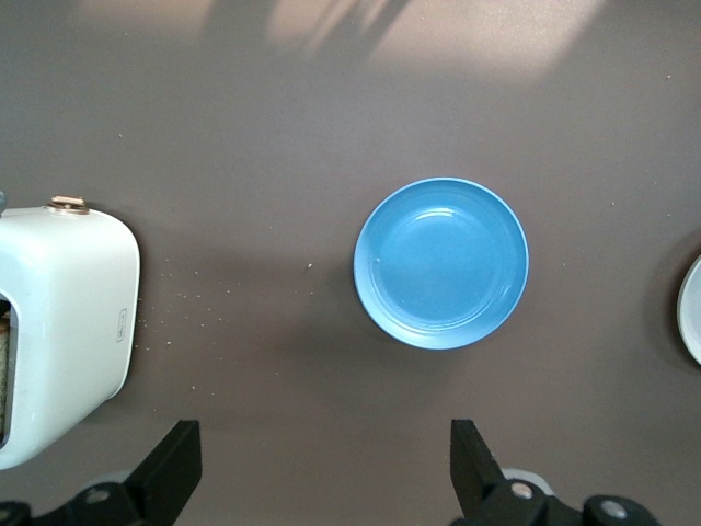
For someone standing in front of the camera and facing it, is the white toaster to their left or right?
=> Right.
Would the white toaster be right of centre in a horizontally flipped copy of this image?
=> Yes.
